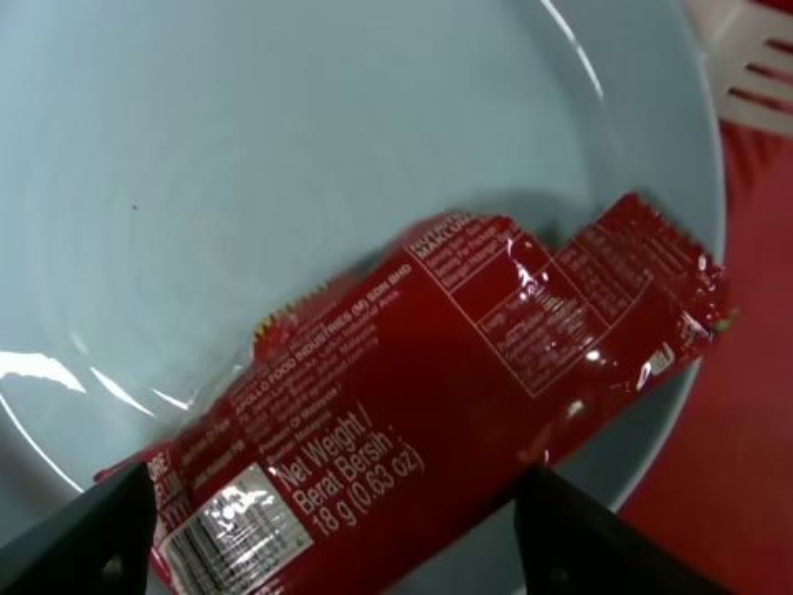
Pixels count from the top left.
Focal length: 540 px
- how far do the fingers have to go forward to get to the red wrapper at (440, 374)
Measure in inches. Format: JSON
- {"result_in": 0.3}
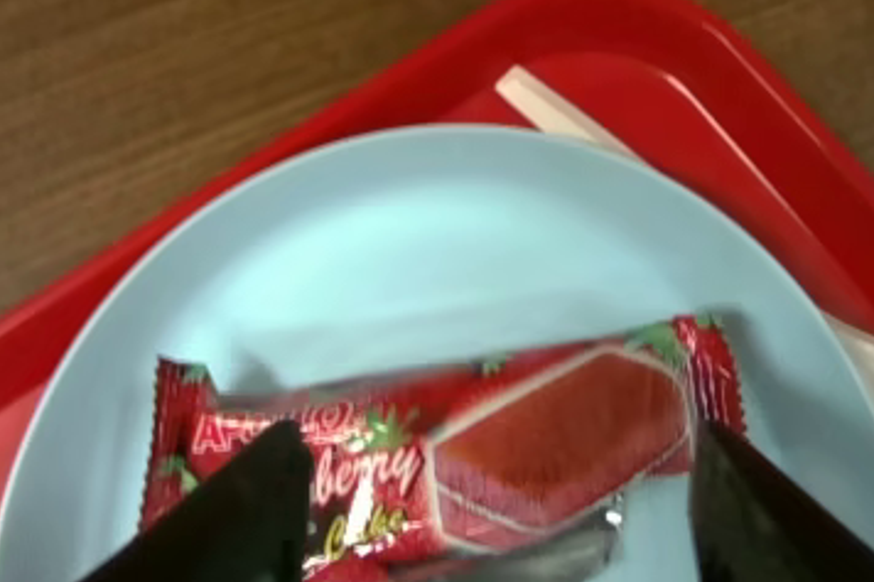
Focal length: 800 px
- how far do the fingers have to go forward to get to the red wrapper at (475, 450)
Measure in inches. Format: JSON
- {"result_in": 2.2}
